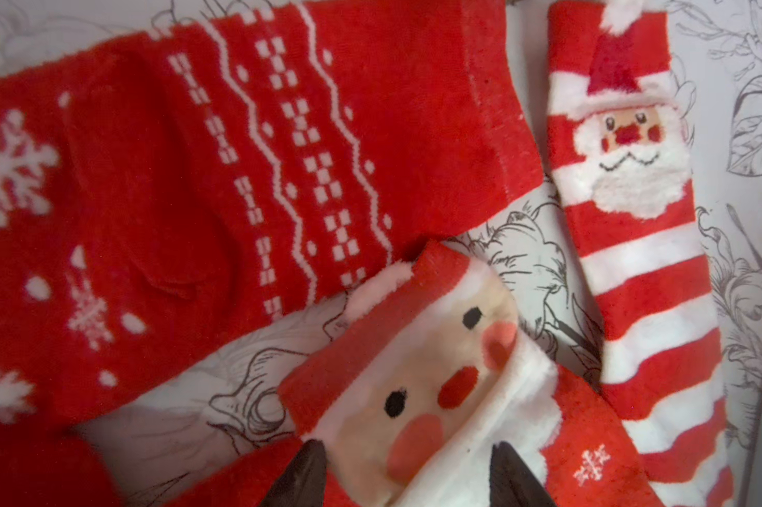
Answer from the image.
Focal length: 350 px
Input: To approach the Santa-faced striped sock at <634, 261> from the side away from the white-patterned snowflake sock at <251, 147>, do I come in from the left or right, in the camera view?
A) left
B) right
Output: B)
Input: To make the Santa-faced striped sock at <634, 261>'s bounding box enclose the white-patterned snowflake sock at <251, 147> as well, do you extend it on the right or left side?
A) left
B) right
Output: A)
